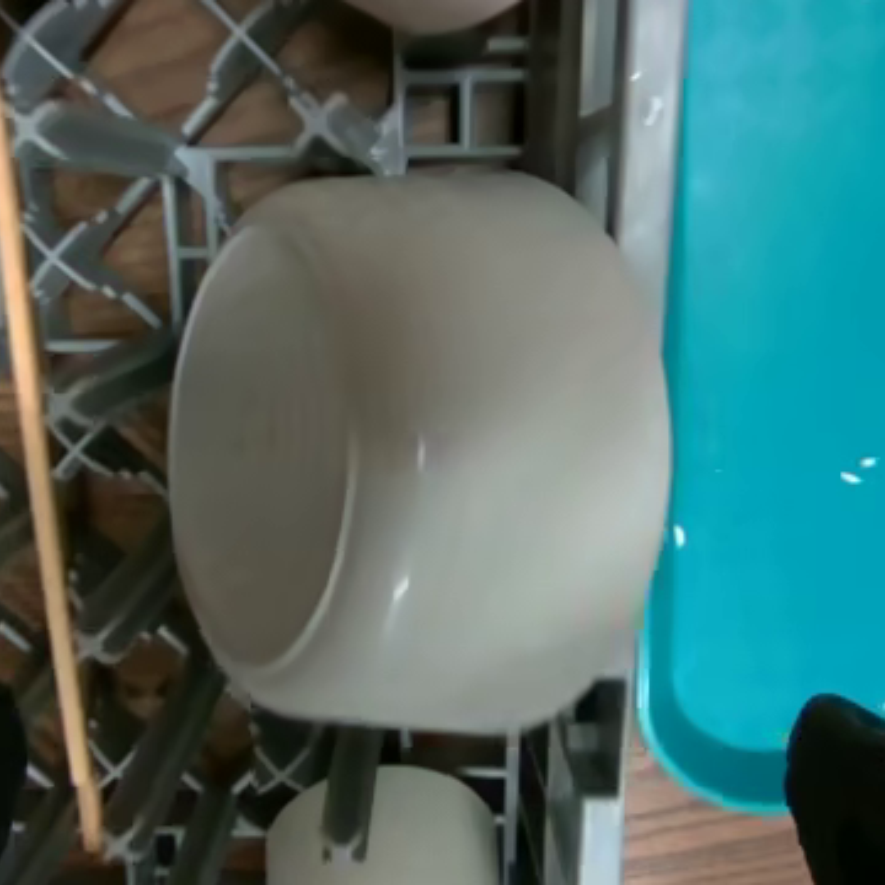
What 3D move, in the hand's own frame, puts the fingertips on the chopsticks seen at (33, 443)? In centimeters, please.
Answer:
10.6 left, 2.6 down and 13.0 forward
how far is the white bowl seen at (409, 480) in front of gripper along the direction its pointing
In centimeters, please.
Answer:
3.2
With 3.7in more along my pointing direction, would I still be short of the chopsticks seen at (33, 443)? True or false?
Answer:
true
